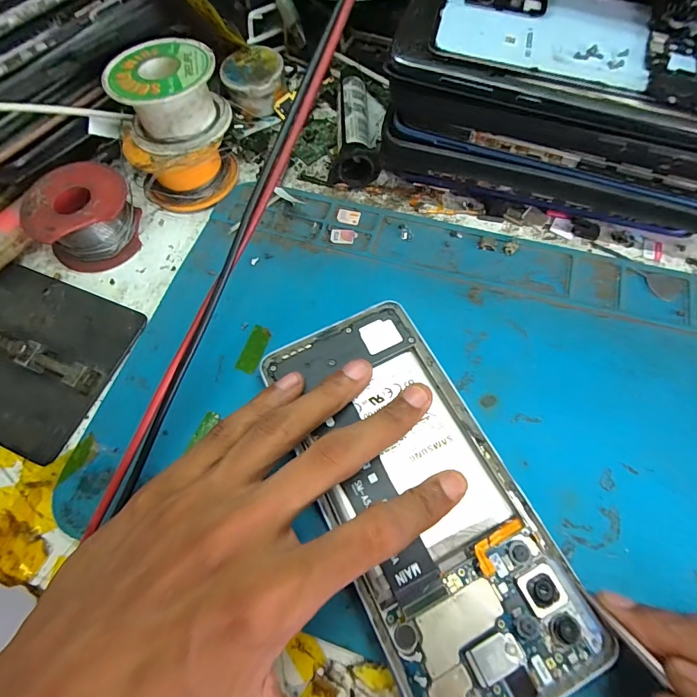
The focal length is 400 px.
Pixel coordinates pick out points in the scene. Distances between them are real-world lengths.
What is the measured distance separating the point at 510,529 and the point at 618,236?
16.4 centimetres

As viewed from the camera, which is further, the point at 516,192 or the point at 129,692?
the point at 516,192

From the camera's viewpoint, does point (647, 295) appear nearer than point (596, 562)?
No

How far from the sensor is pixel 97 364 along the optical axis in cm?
19.3

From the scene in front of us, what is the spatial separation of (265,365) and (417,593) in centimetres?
10.8

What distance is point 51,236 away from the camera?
0.642 ft

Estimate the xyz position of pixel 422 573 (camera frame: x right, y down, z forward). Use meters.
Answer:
(0.027, 0.082, 0.146)

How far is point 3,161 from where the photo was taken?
20.0 cm

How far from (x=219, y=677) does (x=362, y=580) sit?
5.3cm

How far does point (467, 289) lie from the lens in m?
0.20

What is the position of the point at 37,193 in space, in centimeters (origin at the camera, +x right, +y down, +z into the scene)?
(-15.7, -7.8, 20.3)

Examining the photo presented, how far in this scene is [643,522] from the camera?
0.16 m

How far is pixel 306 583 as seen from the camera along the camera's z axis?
11.9cm

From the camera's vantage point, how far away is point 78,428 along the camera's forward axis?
18.0cm

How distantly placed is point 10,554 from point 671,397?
11.24 inches

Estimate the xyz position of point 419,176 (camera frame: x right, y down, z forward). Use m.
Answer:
(0.040, -0.098, 0.229)

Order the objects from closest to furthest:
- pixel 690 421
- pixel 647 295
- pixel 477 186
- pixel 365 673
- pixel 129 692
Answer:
pixel 129 692 → pixel 365 673 → pixel 690 421 → pixel 647 295 → pixel 477 186

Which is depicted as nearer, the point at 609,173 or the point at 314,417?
the point at 314,417

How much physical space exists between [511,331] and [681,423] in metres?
0.08

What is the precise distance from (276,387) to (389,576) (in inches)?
3.25

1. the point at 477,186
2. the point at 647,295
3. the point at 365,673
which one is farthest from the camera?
the point at 477,186

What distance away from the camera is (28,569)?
15.9cm

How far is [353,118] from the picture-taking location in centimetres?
22.6
